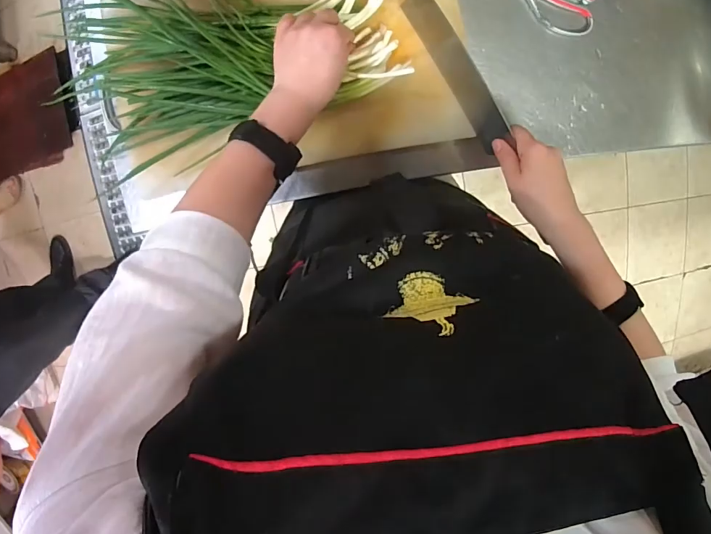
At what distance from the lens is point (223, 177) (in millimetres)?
359

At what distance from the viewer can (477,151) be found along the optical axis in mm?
518

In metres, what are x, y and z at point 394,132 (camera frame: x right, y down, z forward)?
(0.047, -0.155, 0.497)

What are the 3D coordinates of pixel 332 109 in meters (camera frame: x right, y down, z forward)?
(-0.025, -0.182, 0.491)

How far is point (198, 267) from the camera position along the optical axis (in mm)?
313

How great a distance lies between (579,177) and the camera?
121.5 cm

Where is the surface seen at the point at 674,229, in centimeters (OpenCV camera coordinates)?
(110.6, -12.0, 123.8)

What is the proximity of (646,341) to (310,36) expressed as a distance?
17.12 inches

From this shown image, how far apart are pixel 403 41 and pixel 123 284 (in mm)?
392

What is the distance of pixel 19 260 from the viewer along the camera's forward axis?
4.250 feet

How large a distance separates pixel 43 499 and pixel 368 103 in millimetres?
482

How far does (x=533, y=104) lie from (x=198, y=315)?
455mm

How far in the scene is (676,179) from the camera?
3.846ft

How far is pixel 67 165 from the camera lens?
126.7 centimetres

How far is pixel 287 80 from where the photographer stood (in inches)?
15.64

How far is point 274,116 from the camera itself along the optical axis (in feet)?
1.222
